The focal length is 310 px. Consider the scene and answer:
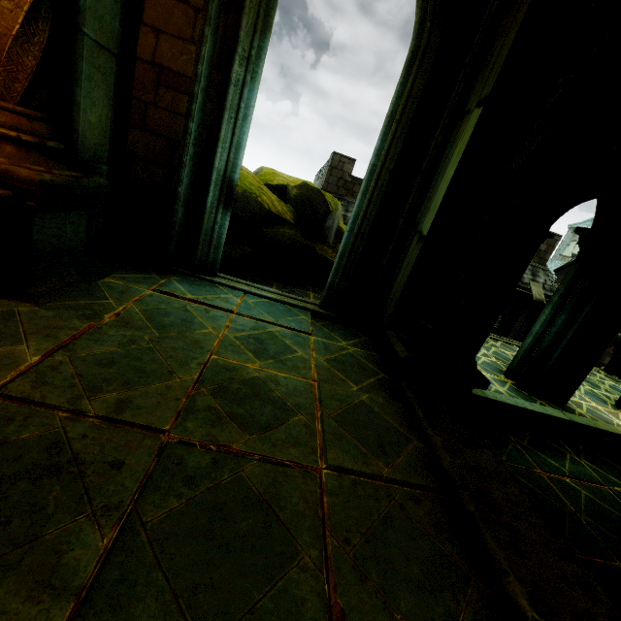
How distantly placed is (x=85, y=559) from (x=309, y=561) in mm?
1061

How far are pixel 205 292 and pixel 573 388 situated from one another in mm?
7141

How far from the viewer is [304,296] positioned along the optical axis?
24.7 ft

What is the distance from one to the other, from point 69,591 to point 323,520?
49.2 inches

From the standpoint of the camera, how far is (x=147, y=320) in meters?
3.32

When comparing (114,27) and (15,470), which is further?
(114,27)

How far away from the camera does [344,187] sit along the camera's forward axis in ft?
56.4

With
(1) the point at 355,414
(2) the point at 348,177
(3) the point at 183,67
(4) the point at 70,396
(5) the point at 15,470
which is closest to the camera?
(5) the point at 15,470

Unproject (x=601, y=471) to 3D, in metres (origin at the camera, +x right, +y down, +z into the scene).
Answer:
(4.62, 2.55, 4.93)

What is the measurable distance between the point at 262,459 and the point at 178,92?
4.35m

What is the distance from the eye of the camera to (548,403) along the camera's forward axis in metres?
6.20

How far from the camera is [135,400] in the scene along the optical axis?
2.23 meters

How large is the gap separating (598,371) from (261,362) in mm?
12173

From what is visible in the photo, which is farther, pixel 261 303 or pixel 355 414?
pixel 261 303

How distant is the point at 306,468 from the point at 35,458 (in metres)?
1.59

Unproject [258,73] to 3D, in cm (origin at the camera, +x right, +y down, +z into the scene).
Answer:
(-68, -311, 407)

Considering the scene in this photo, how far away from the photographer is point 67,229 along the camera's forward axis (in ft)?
11.6

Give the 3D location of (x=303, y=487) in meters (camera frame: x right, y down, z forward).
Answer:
(-0.05, 1.19, 2.08)

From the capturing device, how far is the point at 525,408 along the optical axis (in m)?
5.27

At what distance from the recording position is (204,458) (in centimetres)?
205

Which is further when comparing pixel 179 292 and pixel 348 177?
pixel 348 177

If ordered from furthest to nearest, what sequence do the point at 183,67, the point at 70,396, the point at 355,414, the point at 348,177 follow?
the point at 348,177
the point at 183,67
the point at 355,414
the point at 70,396

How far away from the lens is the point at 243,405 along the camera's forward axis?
2.59m
